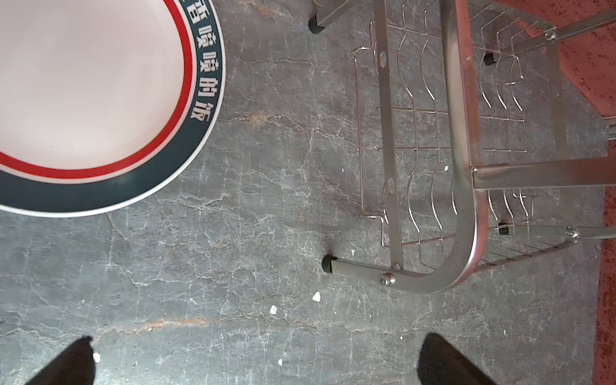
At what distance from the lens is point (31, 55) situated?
0.564 ft

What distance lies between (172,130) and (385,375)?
326 millimetres

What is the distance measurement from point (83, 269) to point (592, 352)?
31.64 inches

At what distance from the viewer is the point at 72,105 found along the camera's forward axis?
18.4 cm

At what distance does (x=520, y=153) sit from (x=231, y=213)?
0.487 meters

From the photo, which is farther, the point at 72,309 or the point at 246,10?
the point at 246,10

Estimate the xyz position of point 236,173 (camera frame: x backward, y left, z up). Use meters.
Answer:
(-0.283, 0.064, 0.016)

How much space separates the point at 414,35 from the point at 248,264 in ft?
1.110

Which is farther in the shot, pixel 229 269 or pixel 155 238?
pixel 229 269

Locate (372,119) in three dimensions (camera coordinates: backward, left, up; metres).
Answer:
(-0.382, -0.070, 0.078)

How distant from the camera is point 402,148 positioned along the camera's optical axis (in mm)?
408

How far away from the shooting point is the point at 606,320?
2.408 ft

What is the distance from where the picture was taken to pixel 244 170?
288 mm

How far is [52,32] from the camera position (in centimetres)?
17.8

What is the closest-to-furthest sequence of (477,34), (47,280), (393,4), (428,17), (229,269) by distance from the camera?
(47,280)
(229,269)
(393,4)
(428,17)
(477,34)

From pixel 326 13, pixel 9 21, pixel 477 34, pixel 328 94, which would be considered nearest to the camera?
pixel 9 21

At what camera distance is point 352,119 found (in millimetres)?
365

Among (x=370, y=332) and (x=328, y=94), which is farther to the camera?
(x=370, y=332)

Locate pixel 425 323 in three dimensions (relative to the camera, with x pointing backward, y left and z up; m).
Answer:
(-0.422, -0.131, -0.141)

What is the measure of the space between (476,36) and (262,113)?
1.251 ft

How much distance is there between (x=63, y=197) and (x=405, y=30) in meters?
0.407

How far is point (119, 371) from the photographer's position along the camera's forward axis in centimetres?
22.8

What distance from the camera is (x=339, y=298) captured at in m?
0.348
